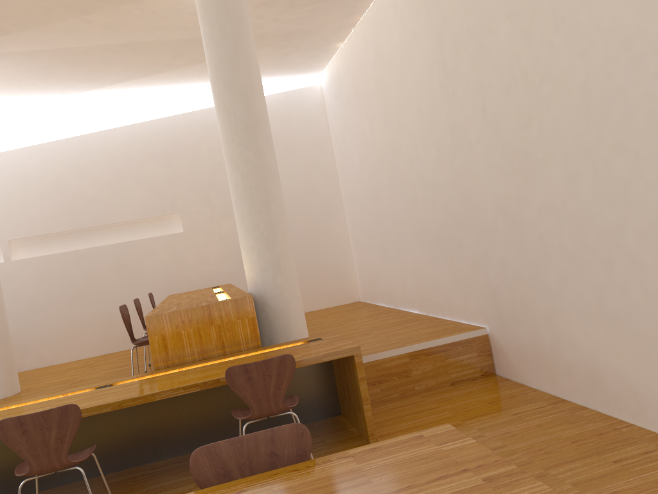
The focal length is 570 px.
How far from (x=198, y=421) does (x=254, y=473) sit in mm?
2302

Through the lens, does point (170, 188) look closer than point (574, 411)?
No

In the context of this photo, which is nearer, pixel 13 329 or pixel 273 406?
pixel 273 406

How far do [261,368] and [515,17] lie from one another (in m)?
2.56

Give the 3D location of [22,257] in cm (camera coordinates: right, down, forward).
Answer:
(-395, 14, 734)

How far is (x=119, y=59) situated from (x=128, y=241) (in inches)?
93.5

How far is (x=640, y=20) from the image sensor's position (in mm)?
2564

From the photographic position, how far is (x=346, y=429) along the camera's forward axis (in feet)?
12.6

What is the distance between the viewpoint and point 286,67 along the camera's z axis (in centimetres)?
738

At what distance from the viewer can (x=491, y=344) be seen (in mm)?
4508

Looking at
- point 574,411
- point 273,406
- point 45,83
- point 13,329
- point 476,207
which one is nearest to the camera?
point 273,406

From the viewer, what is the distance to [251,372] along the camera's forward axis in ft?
10.1

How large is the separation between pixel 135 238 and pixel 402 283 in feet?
12.2

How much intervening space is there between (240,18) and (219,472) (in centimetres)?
385

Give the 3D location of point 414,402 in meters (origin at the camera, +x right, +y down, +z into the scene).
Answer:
(0.62, 1.13, 4.15)

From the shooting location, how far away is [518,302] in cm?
400

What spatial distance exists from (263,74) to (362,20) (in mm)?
1901

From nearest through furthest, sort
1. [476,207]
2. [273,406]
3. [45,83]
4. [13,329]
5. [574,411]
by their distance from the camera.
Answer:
[273,406] → [574,411] → [476,207] → [45,83] → [13,329]

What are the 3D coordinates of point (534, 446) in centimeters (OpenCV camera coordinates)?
(109, 106, 301)

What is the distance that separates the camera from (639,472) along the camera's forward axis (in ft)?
8.33

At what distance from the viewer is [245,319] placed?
13.5ft

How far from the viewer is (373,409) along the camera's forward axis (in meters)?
4.18

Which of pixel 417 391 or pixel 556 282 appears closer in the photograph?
pixel 556 282
